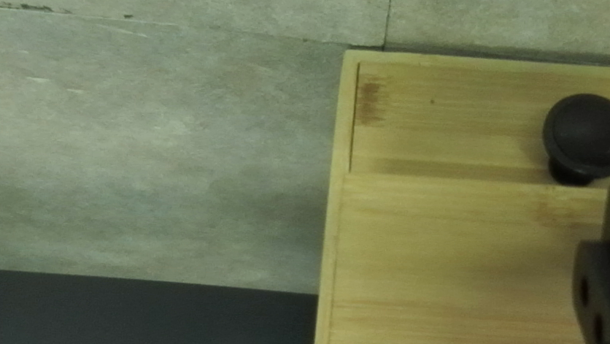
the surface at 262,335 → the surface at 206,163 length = 22 centimetres.
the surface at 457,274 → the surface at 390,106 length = 9 centimetres.
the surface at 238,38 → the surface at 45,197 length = 21 centimetres.
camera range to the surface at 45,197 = 47 centimetres.
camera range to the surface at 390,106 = 28 centimetres.
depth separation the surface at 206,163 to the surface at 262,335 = 18 centimetres.
